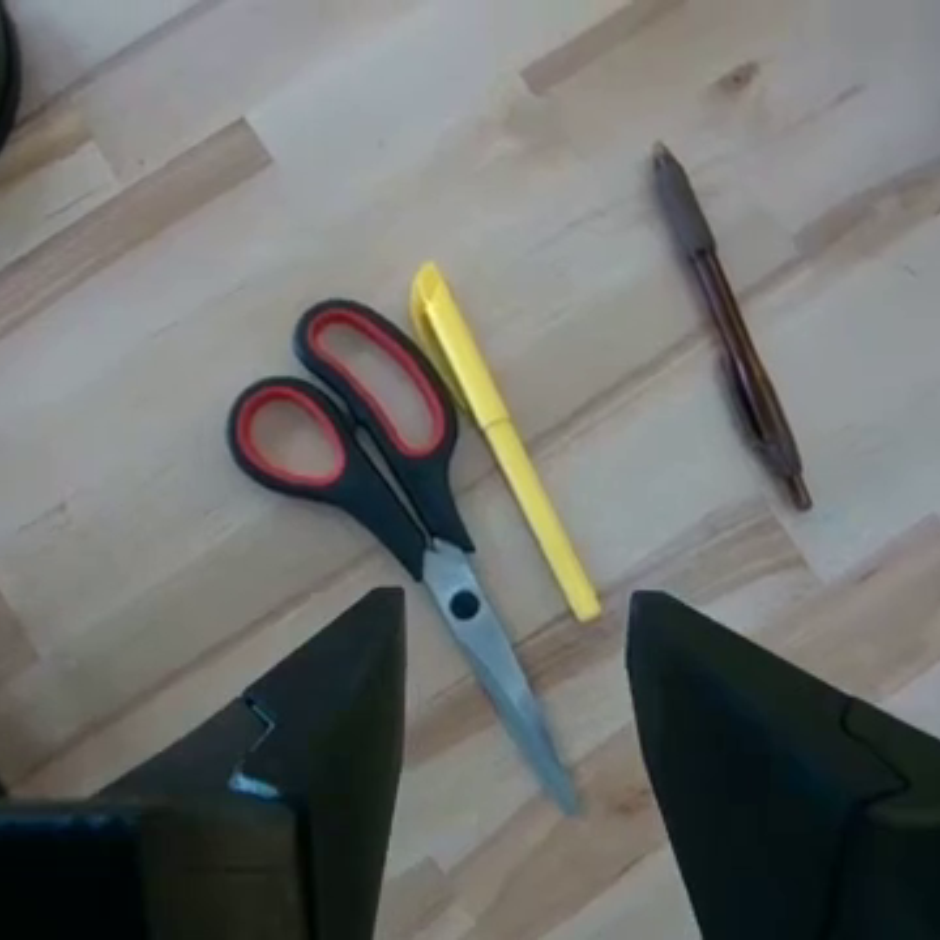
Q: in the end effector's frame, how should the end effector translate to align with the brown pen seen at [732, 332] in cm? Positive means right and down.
(9.3, -0.1)
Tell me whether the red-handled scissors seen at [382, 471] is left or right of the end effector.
left
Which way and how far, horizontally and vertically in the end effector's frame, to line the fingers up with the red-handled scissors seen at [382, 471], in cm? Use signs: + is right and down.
(-3.1, 4.4)
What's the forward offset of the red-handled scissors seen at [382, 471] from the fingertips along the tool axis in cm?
18.5
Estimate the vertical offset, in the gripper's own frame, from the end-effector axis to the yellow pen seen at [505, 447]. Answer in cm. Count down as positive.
3.6
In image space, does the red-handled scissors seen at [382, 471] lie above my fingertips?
yes
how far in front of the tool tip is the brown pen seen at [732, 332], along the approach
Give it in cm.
20.4
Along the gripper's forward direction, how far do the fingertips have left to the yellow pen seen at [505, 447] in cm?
18.5
